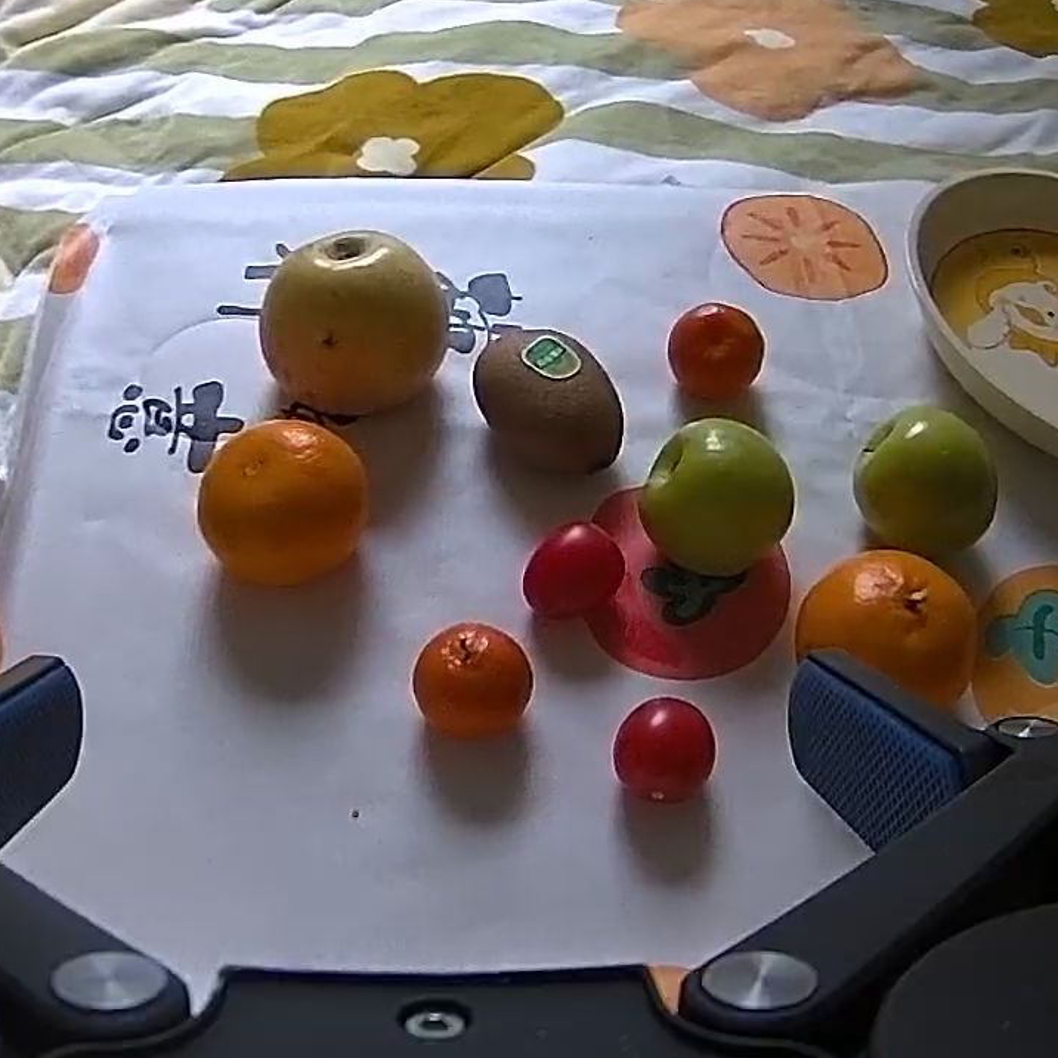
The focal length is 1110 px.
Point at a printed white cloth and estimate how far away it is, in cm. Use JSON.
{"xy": [308, 810], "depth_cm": 32.6}
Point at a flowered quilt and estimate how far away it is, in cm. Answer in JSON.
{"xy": [189, 42], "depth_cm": 103.1}
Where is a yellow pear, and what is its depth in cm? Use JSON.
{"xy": [355, 322], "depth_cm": 40.4}
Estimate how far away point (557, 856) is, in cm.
31.6
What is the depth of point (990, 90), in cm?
96.0
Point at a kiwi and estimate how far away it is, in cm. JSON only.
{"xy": [547, 396], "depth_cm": 39.9}
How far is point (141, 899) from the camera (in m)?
0.30
